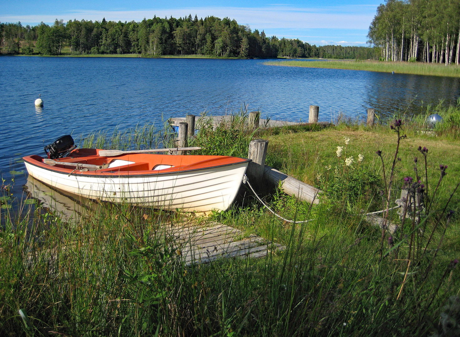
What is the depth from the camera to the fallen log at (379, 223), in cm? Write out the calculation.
Edge pixels: (366, 216), (396, 230)
Real span across the view ≈ 40.2 cm
Span in the image = sqrt((396 - 366)^2 + (230 - 216)^2) = 33 px
Focal length ≈ 340 px
Depth = focal length * real span / span in the image = 340 * 40.2 / 33 = 414.2 cm
